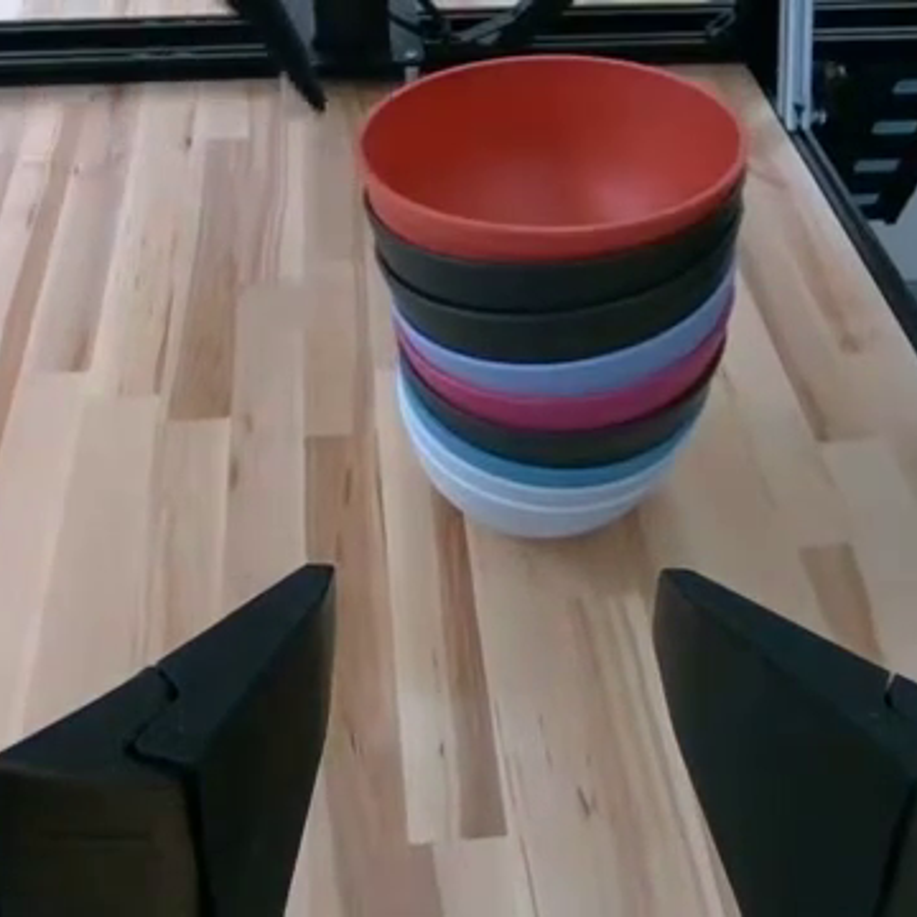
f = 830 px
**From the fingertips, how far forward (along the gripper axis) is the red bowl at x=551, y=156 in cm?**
Around 29.0 cm.

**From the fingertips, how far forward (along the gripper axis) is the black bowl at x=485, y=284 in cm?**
Around 20.1 cm.

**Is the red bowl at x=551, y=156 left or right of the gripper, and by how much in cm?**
Right by 3.9 cm.

